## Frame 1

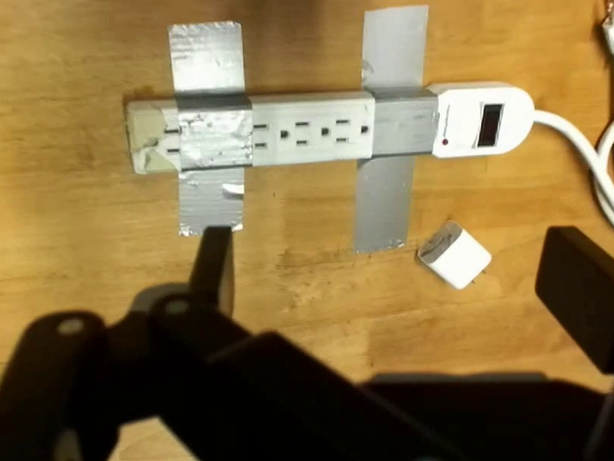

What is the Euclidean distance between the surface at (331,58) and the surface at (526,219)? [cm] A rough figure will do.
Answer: 23 cm
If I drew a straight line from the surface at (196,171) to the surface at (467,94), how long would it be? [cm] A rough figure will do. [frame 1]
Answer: 20 cm
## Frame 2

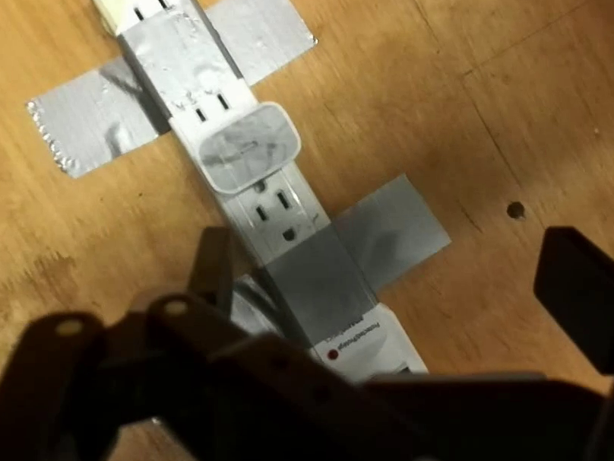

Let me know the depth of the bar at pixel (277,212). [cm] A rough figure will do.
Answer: 28 cm
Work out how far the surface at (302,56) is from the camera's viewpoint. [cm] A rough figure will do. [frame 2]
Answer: 31 cm
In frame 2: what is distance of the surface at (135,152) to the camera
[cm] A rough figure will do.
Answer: 30 cm
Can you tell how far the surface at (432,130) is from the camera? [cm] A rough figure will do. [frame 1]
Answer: 40 cm
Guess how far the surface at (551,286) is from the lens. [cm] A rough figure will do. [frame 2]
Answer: 16 cm
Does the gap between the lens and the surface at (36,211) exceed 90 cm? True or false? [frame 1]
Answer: False
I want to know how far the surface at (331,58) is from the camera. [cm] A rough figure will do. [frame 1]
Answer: 39 cm
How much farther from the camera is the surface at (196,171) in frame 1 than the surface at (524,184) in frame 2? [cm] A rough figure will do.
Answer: 8 cm
